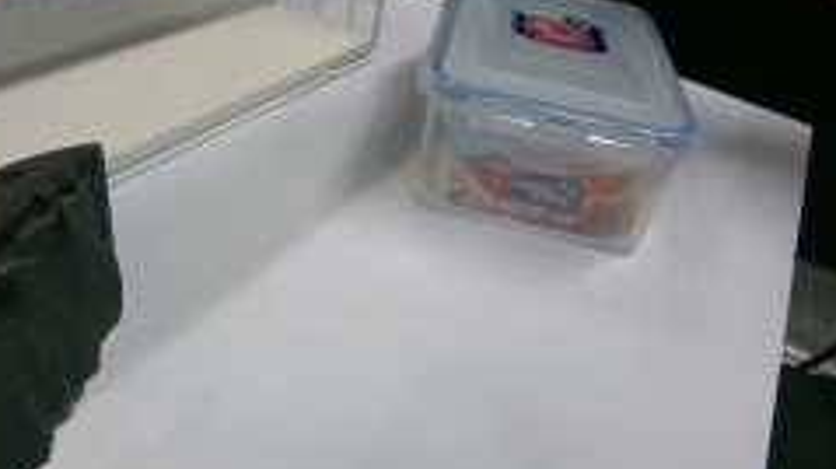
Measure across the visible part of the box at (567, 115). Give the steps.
Actual size ≈ 11.8 cm
Edges: (419, 77), (687, 146)
Apparent size = √((687 − 419)² + (146 − 77)²) = 277 px
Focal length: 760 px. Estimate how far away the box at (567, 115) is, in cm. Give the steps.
Distance = focal length × actual size ÷ apparent size = 760 × 11.8 ÷ 277 = 32.4 cm
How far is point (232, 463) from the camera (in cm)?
22.2
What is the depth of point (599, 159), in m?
0.328
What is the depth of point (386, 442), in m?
0.239
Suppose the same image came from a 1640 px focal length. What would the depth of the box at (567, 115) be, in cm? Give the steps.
Distance = focal length × actual size ÷ apparent size = 1640 × 11.8 ÷ 277 = 69.9 cm
